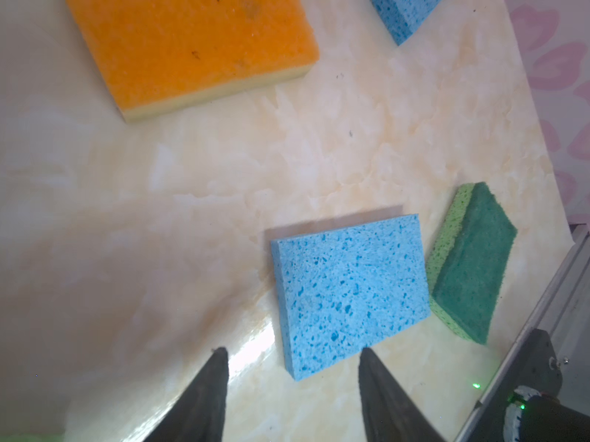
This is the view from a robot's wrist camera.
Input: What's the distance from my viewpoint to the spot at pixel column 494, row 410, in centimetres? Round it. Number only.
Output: 23
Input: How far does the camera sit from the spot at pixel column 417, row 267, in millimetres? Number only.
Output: 190
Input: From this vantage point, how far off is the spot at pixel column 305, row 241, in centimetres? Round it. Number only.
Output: 15
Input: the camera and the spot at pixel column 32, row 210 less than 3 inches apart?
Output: No
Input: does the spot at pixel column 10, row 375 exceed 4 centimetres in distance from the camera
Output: Yes
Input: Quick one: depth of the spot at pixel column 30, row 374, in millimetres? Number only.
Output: 100
